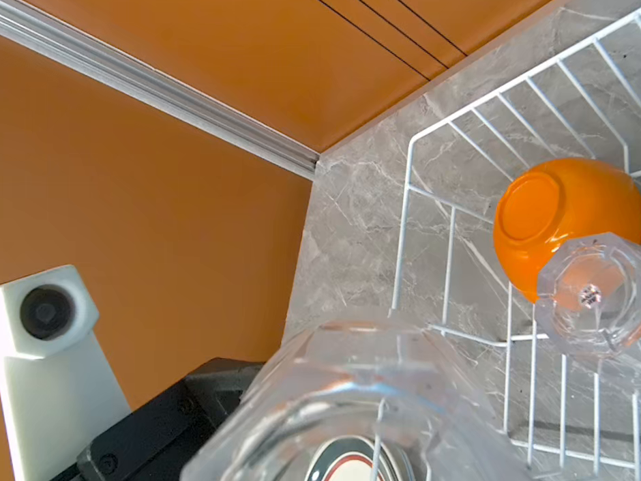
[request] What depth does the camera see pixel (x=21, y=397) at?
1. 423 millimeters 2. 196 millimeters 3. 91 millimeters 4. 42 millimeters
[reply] 2
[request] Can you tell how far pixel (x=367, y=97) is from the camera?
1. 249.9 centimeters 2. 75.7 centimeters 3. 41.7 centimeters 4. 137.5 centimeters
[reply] 2
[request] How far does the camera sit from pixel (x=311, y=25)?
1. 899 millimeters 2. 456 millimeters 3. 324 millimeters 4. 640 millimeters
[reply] 4
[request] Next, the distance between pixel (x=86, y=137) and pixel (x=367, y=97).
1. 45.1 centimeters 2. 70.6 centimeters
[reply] 1
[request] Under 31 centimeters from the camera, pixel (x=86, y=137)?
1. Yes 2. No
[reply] 2
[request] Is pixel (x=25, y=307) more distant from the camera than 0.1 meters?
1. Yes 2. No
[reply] 1
